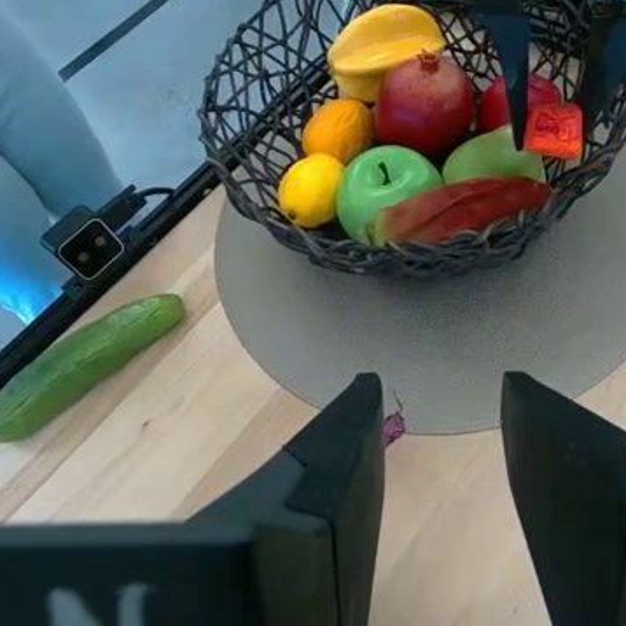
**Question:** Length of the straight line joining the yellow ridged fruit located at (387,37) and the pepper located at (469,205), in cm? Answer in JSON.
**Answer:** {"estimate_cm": 19.7}

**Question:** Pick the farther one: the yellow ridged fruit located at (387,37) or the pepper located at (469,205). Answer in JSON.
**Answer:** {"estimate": "yellow ridged fruit"}

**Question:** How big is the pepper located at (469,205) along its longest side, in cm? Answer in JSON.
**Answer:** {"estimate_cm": 12.0}

